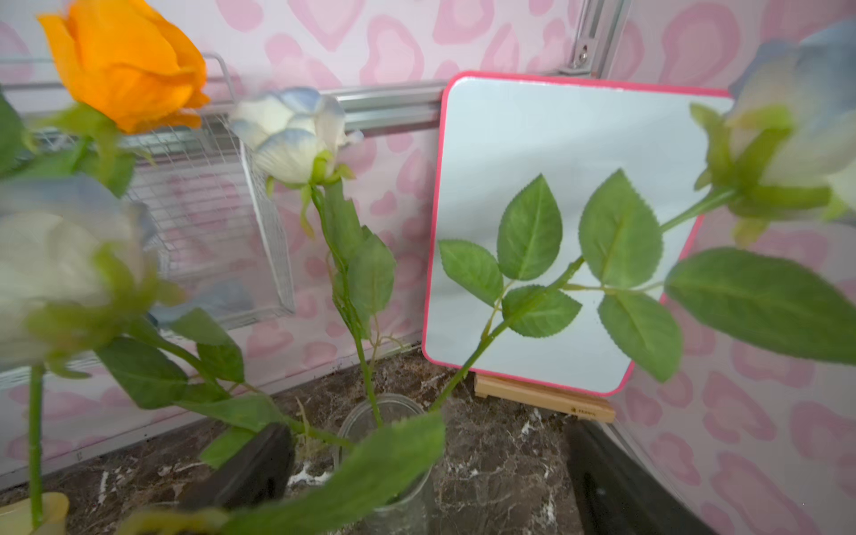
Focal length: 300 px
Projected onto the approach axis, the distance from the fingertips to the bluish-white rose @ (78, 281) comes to 0.039 meters.
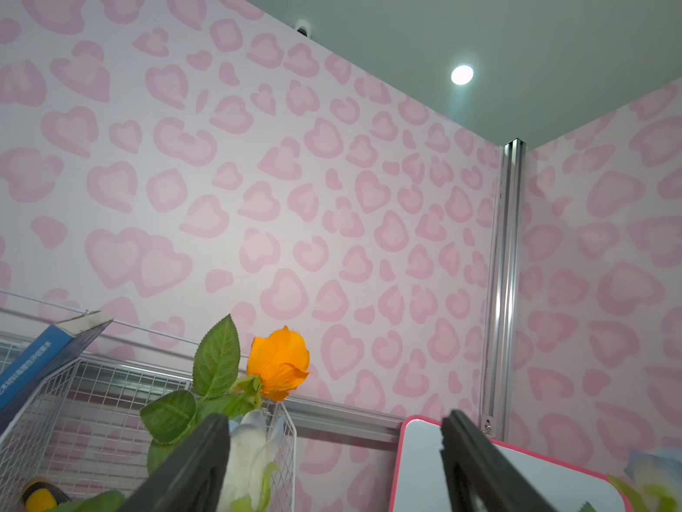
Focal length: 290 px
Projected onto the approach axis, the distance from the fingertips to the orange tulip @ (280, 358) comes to 0.147 meters.
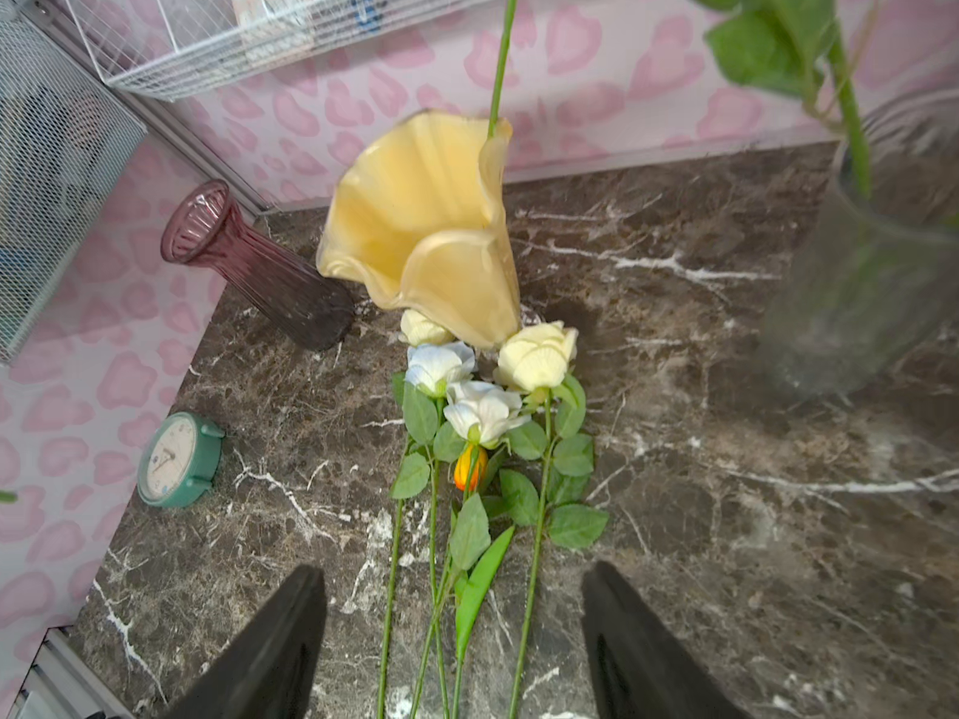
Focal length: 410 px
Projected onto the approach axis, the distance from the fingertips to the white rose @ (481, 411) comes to 0.251 meters.
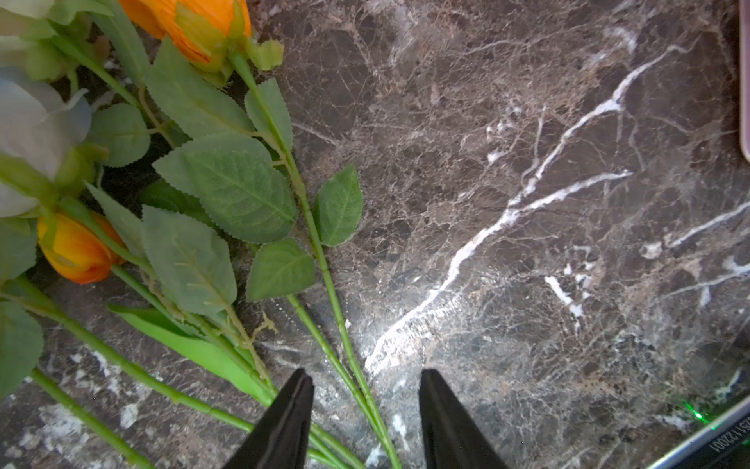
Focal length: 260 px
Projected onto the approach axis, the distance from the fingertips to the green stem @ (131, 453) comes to 0.032 meters.
